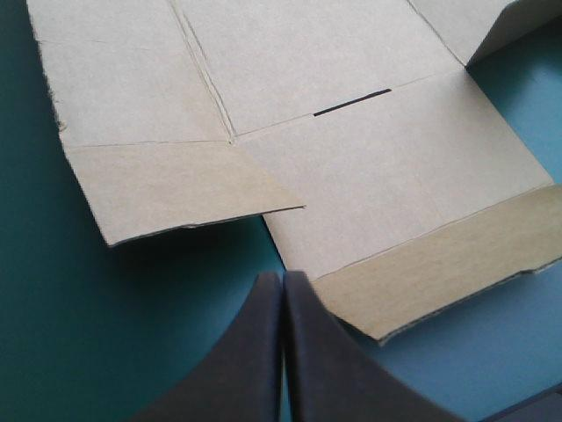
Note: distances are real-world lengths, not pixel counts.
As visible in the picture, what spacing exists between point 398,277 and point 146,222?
0.129 m

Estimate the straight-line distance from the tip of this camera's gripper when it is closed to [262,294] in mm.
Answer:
21

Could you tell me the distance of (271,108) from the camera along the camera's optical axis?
30.0 cm

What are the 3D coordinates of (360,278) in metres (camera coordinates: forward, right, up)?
(0.236, 0.045, -0.048)

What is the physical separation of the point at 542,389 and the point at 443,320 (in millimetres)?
56

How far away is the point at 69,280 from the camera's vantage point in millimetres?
241

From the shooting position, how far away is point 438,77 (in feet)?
1.034

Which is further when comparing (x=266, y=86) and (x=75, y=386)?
(x=266, y=86)

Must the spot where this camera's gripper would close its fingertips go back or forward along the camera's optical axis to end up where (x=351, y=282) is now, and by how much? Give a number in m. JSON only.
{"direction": "forward", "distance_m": 0.114}

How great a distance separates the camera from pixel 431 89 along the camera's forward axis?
310mm

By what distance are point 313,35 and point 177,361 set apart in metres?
0.244

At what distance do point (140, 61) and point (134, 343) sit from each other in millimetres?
191

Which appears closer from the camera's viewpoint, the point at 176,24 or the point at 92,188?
the point at 92,188

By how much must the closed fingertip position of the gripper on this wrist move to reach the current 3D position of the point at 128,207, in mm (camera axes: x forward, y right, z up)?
(70, -67, 23)

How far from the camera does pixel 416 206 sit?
0.271 m

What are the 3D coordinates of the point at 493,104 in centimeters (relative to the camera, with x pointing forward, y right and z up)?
(30.6, 15.1, 6.0)

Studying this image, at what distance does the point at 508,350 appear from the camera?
0.230 m

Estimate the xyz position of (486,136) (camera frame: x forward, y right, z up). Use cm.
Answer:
(29.6, 14.1, 3.6)

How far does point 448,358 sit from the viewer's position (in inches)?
8.94

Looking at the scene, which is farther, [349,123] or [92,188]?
[349,123]

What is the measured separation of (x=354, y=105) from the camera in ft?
0.997

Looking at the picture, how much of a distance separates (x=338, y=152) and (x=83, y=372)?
7.54 inches

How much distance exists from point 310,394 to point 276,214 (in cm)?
20.0

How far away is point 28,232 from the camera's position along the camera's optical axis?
25.3 centimetres

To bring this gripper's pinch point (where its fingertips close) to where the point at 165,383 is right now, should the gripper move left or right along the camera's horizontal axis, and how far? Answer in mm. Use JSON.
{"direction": "left", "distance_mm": 57}
